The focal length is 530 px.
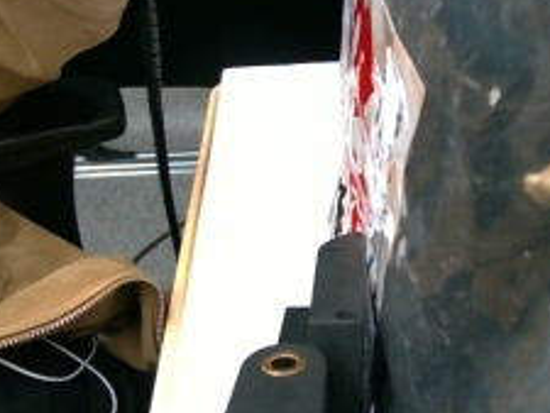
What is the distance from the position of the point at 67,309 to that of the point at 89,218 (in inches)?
43.68

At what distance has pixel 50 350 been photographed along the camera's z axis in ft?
1.24

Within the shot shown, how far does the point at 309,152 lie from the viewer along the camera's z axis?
432 mm

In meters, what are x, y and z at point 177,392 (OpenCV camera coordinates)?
(-0.054, 0.106, 0.308)

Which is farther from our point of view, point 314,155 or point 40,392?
point 314,155

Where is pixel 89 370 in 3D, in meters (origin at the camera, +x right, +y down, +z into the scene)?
(-0.127, 0.114, 0.387)

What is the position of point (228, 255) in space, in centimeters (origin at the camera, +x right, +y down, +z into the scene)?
(-3.0, 3.4, 36.9)

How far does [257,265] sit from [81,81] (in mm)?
261

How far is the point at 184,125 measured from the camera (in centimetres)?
162.4

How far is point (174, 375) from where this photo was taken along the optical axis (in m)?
0.32

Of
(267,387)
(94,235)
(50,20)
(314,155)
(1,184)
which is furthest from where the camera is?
(94,235)

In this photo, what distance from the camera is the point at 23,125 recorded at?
1.531ft

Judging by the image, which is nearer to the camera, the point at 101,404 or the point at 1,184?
the point at 101,404

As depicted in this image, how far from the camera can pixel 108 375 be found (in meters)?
0.39

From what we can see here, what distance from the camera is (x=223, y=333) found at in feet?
1.08

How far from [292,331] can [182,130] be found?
1.56m

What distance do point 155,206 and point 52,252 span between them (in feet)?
3.09

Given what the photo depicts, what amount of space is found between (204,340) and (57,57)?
9.18 inches

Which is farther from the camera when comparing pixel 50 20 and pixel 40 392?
pixel 50 20

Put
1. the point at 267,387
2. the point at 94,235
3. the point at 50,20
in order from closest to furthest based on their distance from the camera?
the point at 267,387 < the point at 50,20 < the point at 94,235

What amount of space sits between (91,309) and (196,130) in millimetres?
1244

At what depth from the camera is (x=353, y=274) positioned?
9.5 centimetres

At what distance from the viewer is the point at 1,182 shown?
49.0 centimetres
